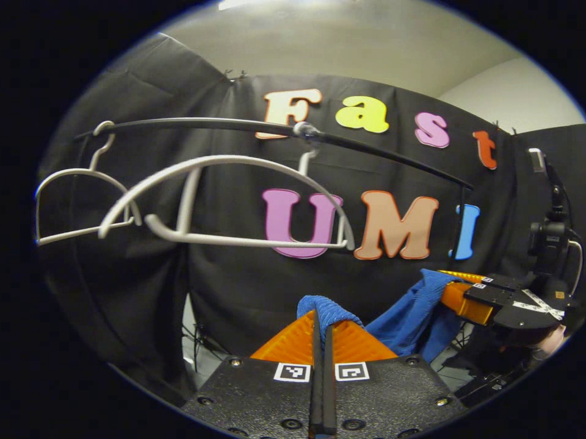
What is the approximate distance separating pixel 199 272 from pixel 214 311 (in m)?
0.229

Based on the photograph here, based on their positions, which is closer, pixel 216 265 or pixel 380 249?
pixel 380 249

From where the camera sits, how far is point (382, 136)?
64.7 cm

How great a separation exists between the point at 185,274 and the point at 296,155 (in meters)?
0.770

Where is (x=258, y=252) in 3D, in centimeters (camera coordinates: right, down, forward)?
(-14.0, 14.8, 75.9)

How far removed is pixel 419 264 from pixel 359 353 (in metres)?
0.750

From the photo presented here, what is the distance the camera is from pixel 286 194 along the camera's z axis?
2.516 ft

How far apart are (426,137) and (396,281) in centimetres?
69.8

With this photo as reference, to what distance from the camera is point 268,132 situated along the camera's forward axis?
0.229 m

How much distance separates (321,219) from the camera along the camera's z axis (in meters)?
0.740

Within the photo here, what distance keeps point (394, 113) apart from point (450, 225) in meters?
0.592

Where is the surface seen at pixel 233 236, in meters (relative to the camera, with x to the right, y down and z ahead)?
(-0.259, 0.083, 0.813)

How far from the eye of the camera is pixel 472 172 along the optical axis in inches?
22.01

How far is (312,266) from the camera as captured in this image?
2.344 ft

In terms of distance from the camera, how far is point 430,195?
61.7cm

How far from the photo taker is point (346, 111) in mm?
684

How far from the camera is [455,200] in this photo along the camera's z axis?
0.597 m

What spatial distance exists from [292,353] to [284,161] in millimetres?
756

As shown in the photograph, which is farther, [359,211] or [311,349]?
[359,211]

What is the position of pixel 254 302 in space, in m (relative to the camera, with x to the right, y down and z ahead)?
(-0.178, 0.399, 0.755)
